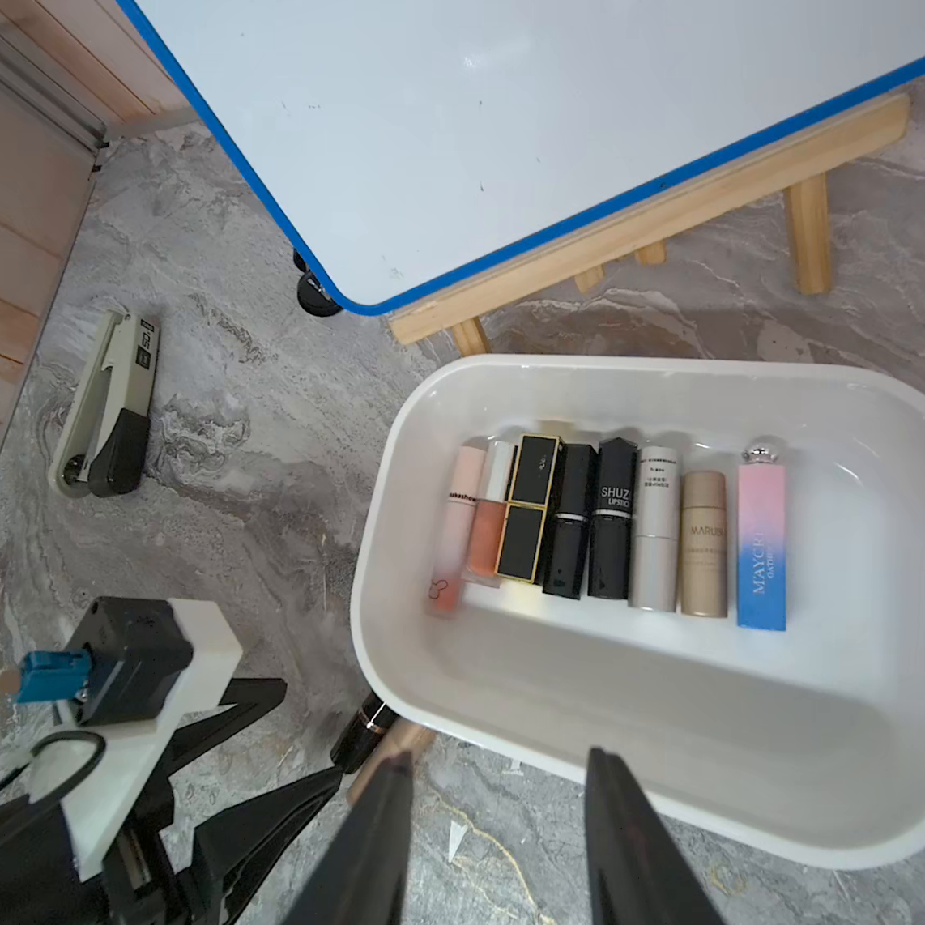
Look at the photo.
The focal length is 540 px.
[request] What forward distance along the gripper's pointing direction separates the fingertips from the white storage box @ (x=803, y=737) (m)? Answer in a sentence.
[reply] The approach depth from the fingertips to the white storage box @ (x=803, y=737) is about 0.100 meters.
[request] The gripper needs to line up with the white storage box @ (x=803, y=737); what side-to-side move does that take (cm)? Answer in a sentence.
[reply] The horizontal offset in the image from the tool tip to the white storage box @ (x=803, y=737) is 12.1 centimeters to the right.
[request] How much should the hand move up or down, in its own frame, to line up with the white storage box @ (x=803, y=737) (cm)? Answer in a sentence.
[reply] The gripper's vertical error to the white storage box @ (x=803, y=737), expressed in its own frame, is 10.7 centimeters down.
